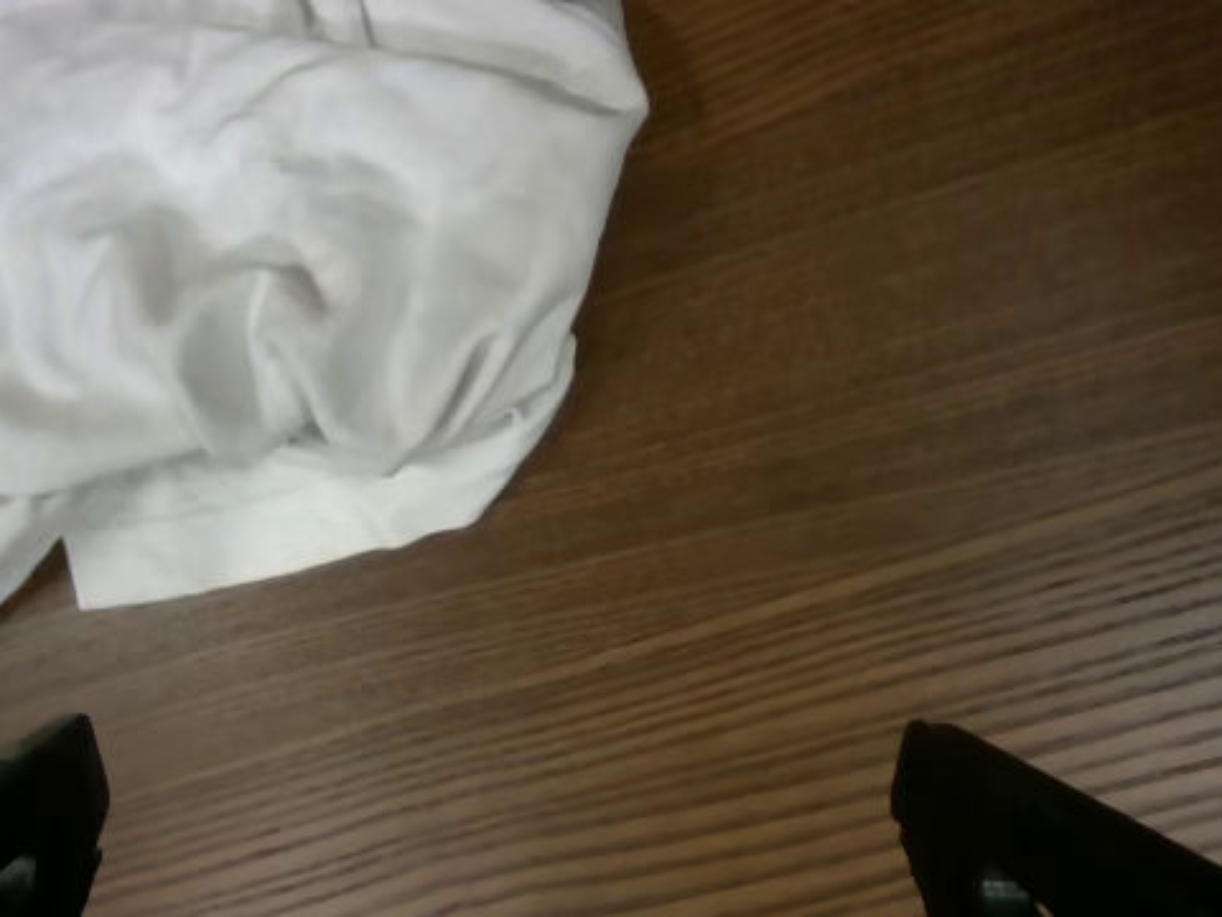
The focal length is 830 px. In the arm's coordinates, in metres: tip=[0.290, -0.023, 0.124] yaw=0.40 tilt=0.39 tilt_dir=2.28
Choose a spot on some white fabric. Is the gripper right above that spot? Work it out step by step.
White fabric: pixel (154, 245)
Spot straight below the gripper: (580, 555)
Gap right in the picture ≈ -0.119 m
Gap up in the picture ≈ 0.086 m
Picture right, in the arm's axes = (cos(yaw), sin(yaw)) = (cos(0.40), sin(0.40)) = (0.921, 0.389)
Picture up, in the arm's axes = (-sin(yaw), cos(yaw)) = (-0.389, 0.921)
Move = gap right × picture right + gap up × picture up = -0.119 × (0.921, 0.389) + 0.086 × (-0.389, 0.921) = (-0.143, 0.033) m
Goal = tip + move = (0.290, -0.023) + (-0.143, 0.033) = (0.147, 0.010) m
Length of the move = √((-0.143)² + 0.033²) = 0.147 m
Lined up (within 0.02 m)? 0.147 ≥ 0.02, so no
